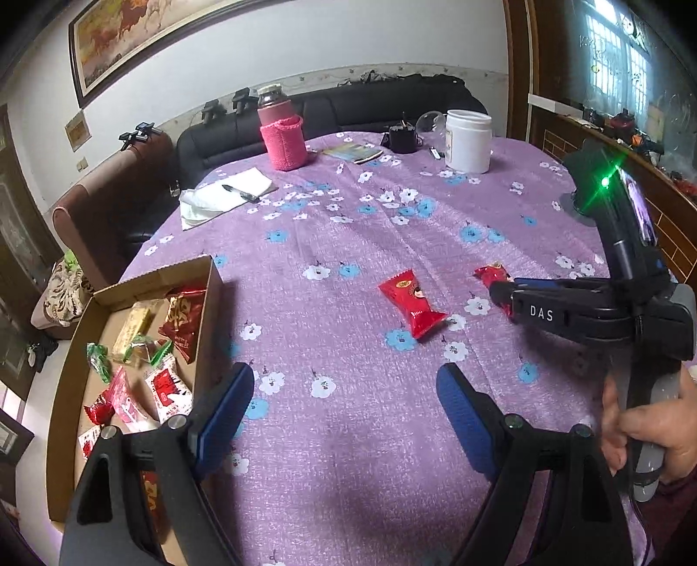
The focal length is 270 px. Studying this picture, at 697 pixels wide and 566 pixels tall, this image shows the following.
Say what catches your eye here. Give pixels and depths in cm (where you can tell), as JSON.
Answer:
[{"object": "white jar", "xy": [468, 139], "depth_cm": 35.5}, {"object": "held packet", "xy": [489, 274], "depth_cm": 23.0}, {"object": "small booklet", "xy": [353, 152], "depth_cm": 49.9}, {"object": "pink-sleeved flask", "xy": [283, 139], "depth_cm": 44.1}, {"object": "cardboard tray", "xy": [204, 278]}]

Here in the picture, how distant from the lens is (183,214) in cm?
42.4

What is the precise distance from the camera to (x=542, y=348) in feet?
0.578

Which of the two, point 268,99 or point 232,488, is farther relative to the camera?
point 268,99

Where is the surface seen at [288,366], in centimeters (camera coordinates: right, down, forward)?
(-4.5, 5.8, 20.1)

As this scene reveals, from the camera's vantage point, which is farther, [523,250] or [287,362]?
[523,250]

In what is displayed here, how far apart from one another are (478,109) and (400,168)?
1.280 m

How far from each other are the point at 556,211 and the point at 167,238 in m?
0.626

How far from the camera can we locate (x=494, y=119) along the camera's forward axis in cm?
129.1

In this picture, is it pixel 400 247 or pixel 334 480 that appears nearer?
pixel 334 480

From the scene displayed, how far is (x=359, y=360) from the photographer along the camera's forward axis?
198mm

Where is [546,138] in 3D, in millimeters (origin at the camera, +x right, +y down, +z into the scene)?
(1011, -780, 899)

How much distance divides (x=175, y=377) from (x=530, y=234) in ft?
1.341

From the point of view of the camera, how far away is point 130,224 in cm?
103.6

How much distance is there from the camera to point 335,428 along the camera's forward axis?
164 mm

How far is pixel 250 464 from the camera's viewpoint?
0.148m

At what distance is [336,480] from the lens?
138 mm

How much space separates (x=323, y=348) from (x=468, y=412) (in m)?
0.147
